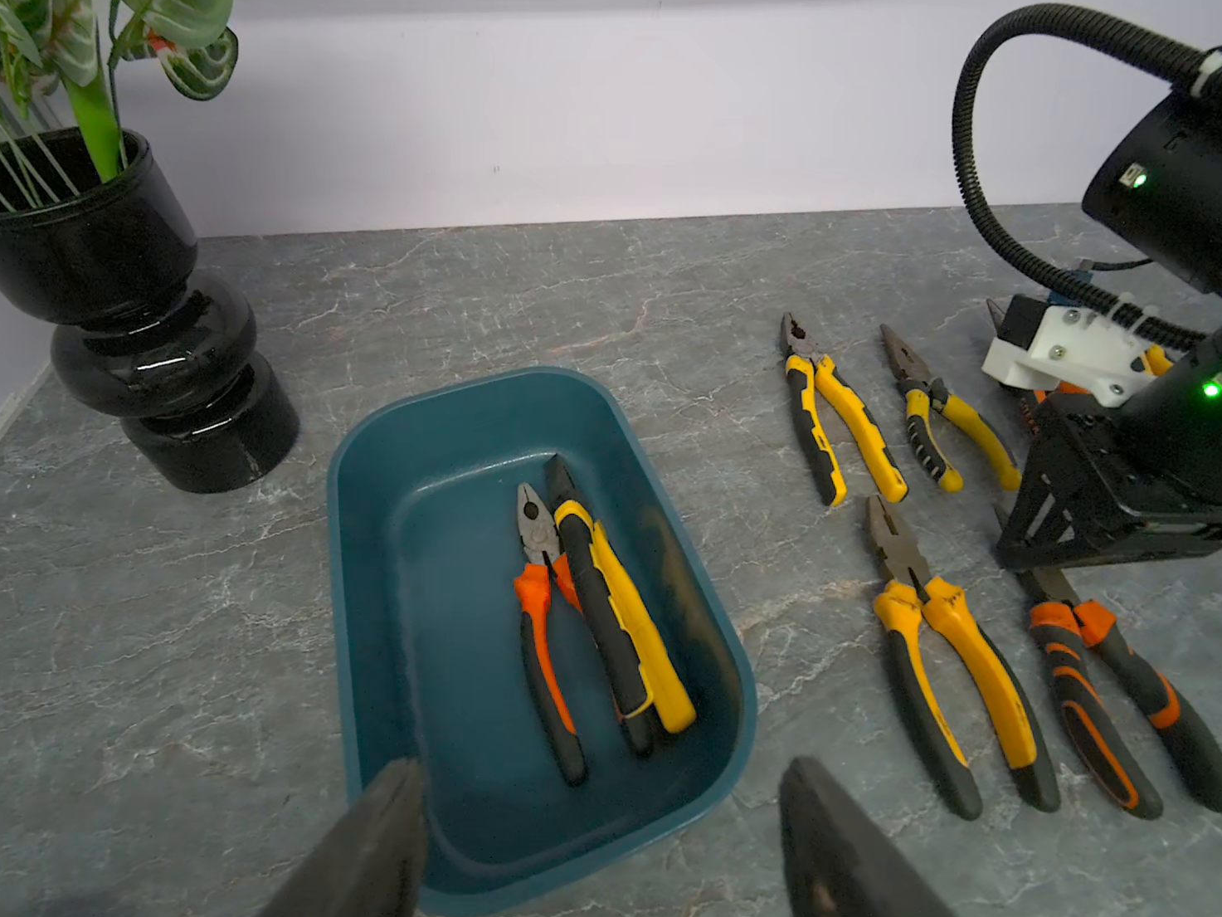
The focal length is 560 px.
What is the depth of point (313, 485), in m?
0.38
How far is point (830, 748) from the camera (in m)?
0.28
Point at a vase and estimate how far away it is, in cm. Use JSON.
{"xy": [87, 260], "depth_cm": 26.7}
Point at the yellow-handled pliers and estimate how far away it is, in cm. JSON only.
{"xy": [927, 395], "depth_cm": 40.5}
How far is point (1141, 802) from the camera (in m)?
0.26
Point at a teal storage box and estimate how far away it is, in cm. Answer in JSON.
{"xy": [430, 465], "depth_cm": 36.6}
